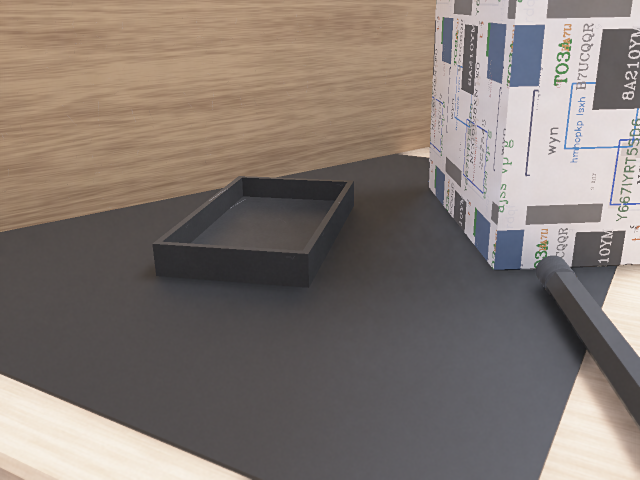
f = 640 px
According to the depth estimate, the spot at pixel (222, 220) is 27.7 cm from the camera.
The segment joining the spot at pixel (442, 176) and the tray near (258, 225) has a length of 9.1 cm.
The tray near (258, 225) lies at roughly 27.0 cm from the camera.
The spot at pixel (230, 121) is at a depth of 32.8 cm.
